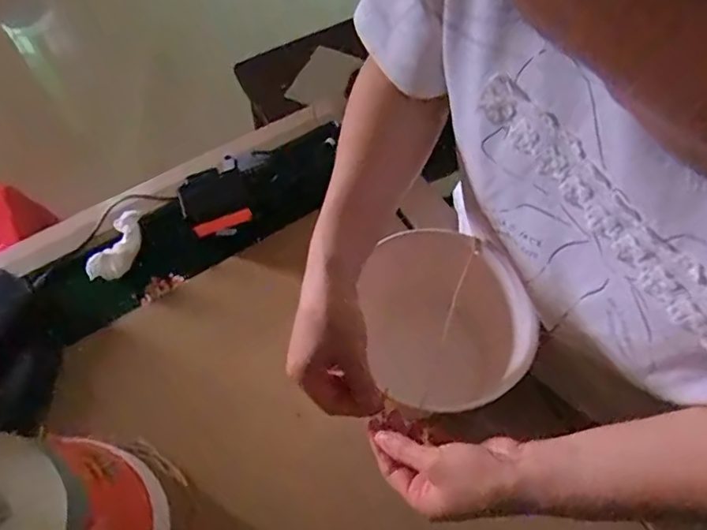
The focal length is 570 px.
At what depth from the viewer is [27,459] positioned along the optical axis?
1.285 ft

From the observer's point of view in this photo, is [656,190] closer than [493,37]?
Yes

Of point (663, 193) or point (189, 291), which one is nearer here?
point (663, 193)

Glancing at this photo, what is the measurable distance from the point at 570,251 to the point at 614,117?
4.18 inches

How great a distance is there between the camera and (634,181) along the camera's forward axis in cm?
31.5

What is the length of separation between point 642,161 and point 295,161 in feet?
1.454

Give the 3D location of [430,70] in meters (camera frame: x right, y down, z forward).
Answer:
(0.057, -0.146, 0.433)

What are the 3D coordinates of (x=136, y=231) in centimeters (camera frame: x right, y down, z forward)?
(-25.2, -3.9, 65.1)

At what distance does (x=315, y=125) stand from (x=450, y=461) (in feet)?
1.576

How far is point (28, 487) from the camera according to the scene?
15.14 inches

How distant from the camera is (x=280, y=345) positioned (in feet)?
2.205

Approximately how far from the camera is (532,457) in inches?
15.74

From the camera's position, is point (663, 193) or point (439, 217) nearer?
point (663, 193)

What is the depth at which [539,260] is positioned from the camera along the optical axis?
16.67 inches

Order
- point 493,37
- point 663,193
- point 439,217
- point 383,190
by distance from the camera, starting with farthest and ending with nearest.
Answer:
point 439,217
point 383,190
point 493,37
point 663,193

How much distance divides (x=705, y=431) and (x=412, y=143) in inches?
11.34

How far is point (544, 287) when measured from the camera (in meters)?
0.443

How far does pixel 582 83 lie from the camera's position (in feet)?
1.014

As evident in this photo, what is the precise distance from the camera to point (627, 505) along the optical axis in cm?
38.2

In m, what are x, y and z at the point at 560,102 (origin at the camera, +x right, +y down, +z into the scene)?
(0.116, -0.091, 0.328)

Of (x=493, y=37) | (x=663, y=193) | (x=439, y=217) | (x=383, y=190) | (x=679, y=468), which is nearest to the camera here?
(x=663, y=193)

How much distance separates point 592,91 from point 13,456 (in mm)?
438

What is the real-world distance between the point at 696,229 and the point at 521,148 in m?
0.111
